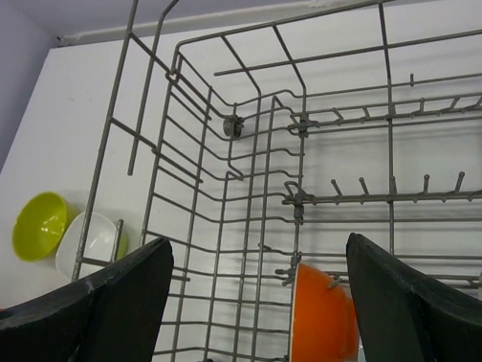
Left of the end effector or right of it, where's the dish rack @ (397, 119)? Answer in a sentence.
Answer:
In the photo, the dish rack @ (397, 119) is found to the right of the gripper.
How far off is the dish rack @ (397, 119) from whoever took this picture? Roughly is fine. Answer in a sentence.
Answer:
In this image, the depth of the dish rack @ (397, 119) is roughly 47 cm.
